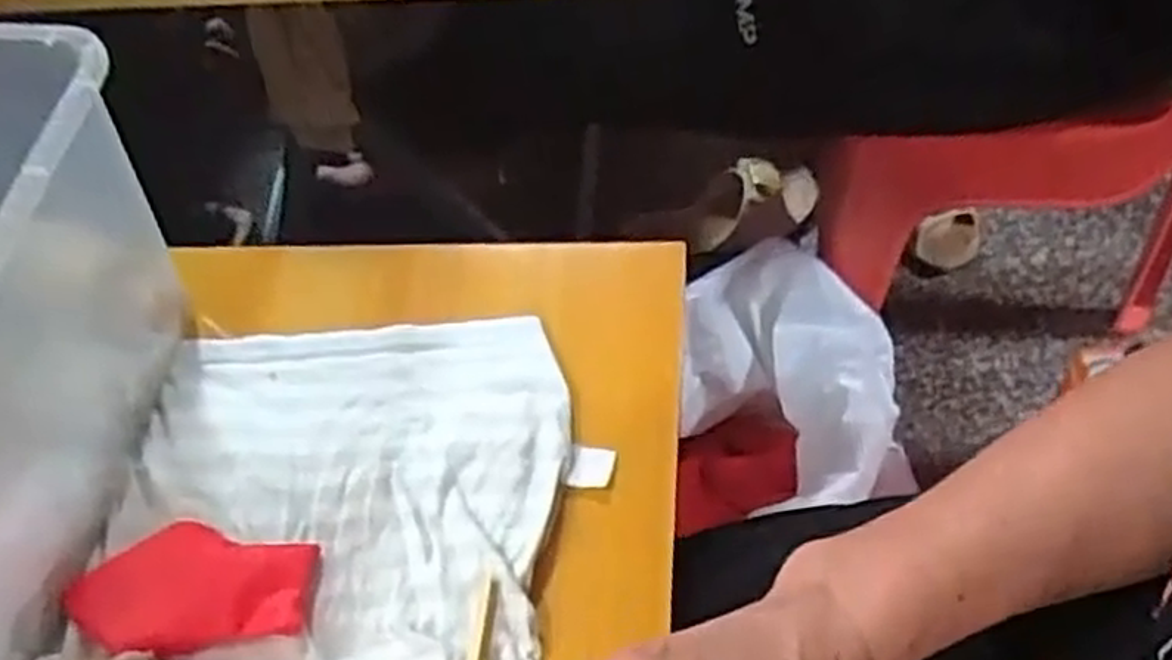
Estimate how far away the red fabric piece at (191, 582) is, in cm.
44.1
